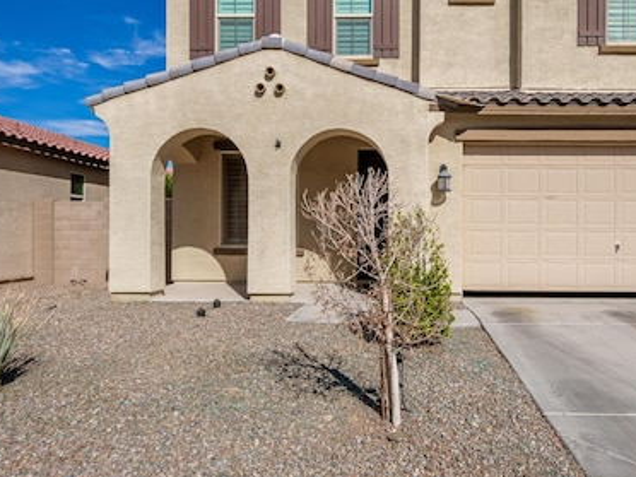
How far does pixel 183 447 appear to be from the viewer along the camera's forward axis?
163 inches

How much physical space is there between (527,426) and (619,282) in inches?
263

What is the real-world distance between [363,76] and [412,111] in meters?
1.09

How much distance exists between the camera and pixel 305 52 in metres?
9.33

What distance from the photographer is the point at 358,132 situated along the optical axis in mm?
9241

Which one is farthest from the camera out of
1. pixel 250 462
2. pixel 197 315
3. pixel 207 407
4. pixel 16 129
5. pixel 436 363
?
pixel 16 129

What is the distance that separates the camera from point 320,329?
734cm

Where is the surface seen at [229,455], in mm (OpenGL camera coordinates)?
(-633, -1609, -3995)

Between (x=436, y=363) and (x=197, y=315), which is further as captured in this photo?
(x=197, y=315)

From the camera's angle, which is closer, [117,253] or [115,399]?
[115,399]

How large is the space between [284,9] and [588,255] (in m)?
8.63

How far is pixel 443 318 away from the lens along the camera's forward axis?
651cm

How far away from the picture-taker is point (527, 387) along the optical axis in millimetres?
5005

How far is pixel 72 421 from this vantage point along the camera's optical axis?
184 inches

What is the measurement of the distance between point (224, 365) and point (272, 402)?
1220 mm

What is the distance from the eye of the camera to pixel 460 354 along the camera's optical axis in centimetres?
604

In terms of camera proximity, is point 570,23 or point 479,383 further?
point 570,23

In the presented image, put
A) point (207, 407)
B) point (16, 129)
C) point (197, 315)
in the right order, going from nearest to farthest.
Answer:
1. point (207, 407)
2. point (197, 315)
3. point (16, 129)

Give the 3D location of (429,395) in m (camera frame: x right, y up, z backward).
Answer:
(1.06, -1.47, -4.80)

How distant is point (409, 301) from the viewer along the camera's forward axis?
5054 millimetres

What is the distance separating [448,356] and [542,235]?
4.81m

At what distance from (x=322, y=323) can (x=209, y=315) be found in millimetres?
1998

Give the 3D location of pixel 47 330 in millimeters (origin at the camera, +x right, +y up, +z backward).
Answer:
(-3674, -1272, -7753)
